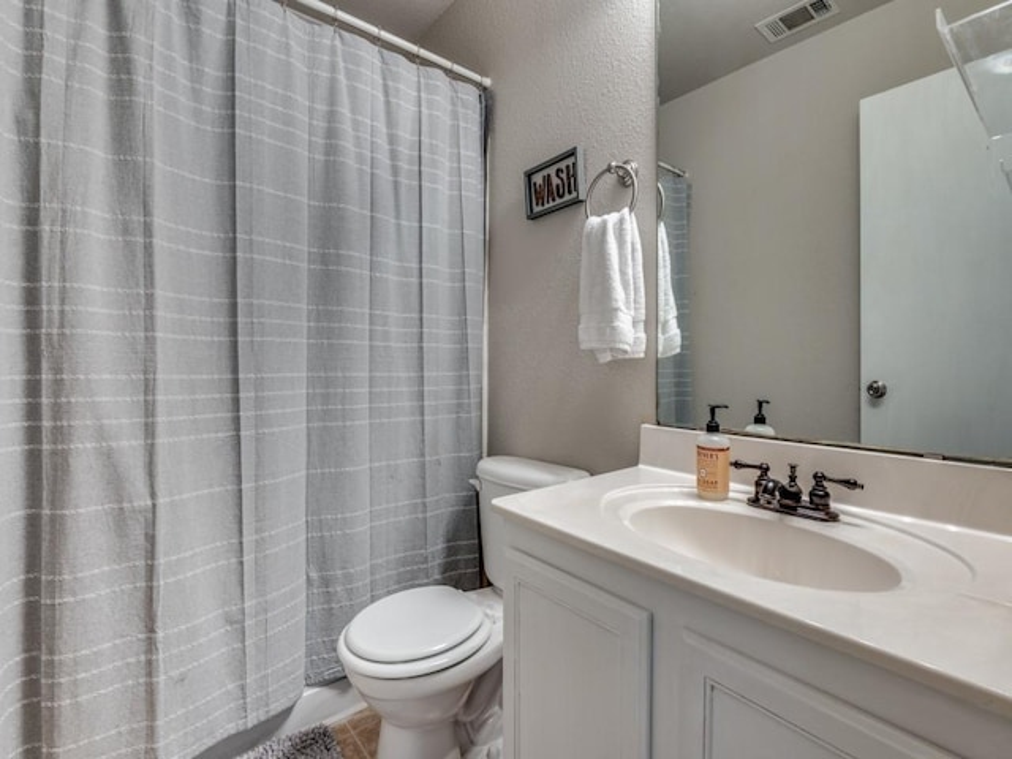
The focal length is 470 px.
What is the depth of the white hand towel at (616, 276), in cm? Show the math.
Opposite edges: (612, 211), (611, 361)
Real size ≈ 37.3 cm
Size in pixels = √((612 − 611)² + (361 − 211)²) = 150 px
Depth = focal length × real size / size in pixels = 470 × 37.3 / 150 = 116.9 cm
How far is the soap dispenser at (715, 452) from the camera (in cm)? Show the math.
Opposite edges: (713, 403), (713, 501)
Real size ≈ 20.0 cm
Size in pixels = 501 − 403 = 98 px
Depth = focal length × real size / size in pixels = 470 × 20.0 / 98 = 95.9 cm
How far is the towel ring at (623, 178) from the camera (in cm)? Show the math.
Opposite edges: (630, 160), (630, 210)
Real size ≈ 13.5 cm
Size in pixels = 210 − 160 = 50 px
Depth = focal length × real size / size in pixels = 470 × 13.5 / 50 = 126.9 cm
